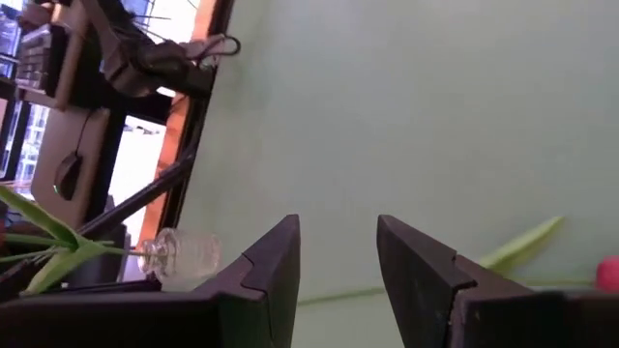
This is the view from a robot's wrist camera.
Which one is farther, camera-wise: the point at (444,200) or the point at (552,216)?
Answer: The point at (444,200).
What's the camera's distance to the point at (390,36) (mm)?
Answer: Roughly 340 mm.
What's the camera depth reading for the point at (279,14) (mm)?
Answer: Roughly 458 mm.
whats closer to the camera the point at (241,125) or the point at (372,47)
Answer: The point at (372,47).
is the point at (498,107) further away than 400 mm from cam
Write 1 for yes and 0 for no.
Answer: 0
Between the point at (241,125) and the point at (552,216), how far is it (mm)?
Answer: Roughly 392 mm.
